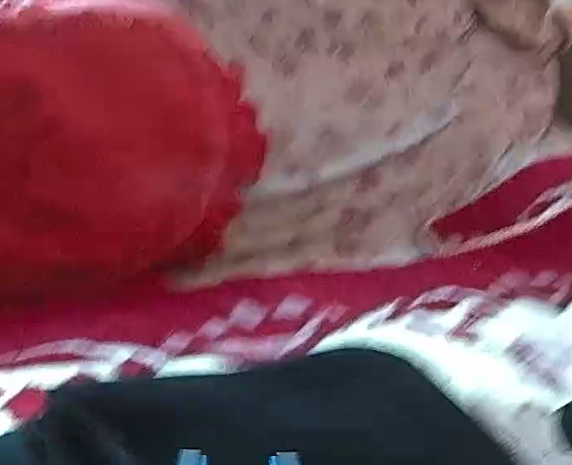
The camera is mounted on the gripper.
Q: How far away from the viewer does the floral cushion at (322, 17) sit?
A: 65.2 cm
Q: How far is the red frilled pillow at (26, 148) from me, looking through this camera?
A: 34.6 cm
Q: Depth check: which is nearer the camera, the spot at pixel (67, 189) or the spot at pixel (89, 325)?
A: the spot at pixel (89, 325)
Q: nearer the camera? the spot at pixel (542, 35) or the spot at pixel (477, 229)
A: the spot at pixel (477, 229)
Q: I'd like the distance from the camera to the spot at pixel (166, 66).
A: 41.2 cm
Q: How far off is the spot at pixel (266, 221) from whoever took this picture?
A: 54.1 cm
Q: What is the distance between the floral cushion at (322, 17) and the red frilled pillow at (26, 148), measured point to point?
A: 45.4 cm
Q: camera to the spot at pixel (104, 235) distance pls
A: 38.3 cm
